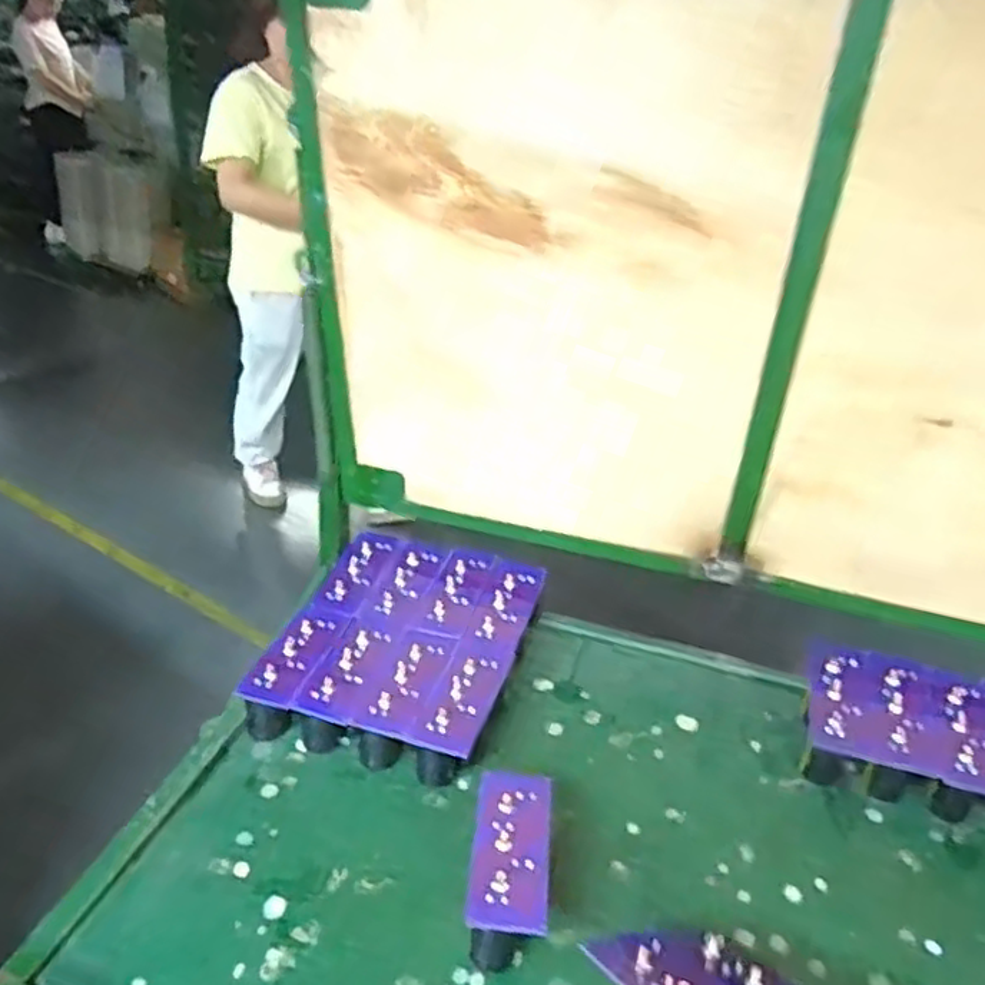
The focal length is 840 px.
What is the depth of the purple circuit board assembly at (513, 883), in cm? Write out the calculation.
Edge pixels: (508, 771), (500, 970)
Physical span ≈ 14.7 cm
Apparent span = √((508 − 500)² + (970 − 771)²) = 199 px
Distance = focal length × physical span / apparent span = 840 × 14.7 / 199 = 62.1 cm
